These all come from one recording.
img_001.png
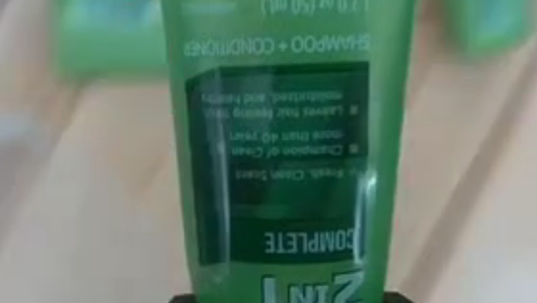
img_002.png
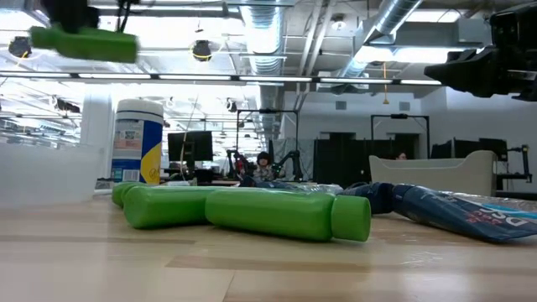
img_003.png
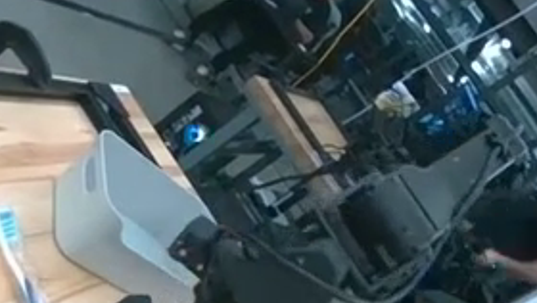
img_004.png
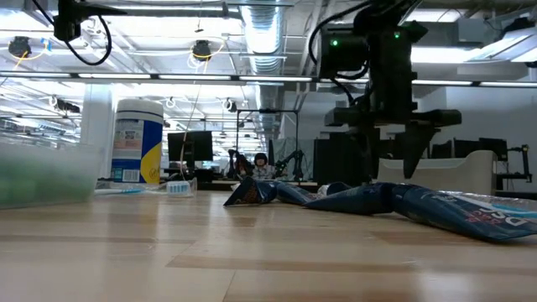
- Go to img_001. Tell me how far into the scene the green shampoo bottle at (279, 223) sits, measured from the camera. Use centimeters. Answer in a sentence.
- That's 8.5 cm.
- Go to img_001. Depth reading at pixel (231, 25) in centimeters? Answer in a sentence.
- Its depth is about 8.1 cm.
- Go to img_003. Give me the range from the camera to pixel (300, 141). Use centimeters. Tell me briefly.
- 213.9 cm, roughly.
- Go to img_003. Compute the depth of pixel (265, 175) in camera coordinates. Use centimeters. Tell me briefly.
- About 345.9 cm from the camera.
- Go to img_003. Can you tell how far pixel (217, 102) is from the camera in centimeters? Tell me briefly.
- Estimated at 290.1 cm.
